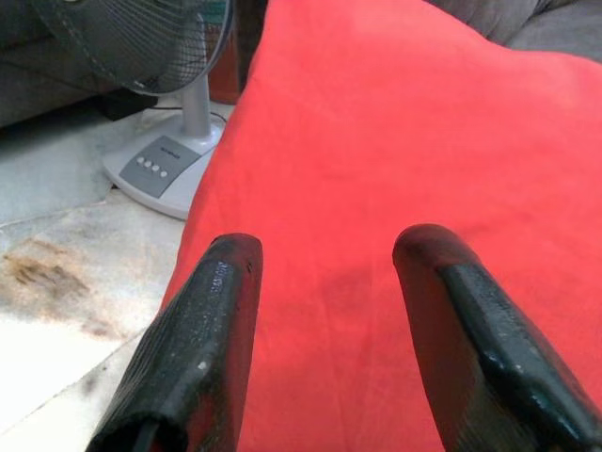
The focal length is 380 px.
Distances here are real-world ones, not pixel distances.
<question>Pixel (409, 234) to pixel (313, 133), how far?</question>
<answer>~14.0 cm</answer>
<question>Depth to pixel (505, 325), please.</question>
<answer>~6.1 cm</answer>
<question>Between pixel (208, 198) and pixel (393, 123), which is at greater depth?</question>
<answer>pixel (208, 198)</answer>
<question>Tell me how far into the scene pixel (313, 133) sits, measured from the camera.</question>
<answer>~22.9 cm</answer>
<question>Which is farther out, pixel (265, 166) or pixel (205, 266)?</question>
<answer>pixel (265, 166)</answer>
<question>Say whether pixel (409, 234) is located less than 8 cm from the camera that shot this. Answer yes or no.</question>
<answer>no</answer>
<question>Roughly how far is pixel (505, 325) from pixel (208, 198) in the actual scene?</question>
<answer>~23.0 cm</answer>
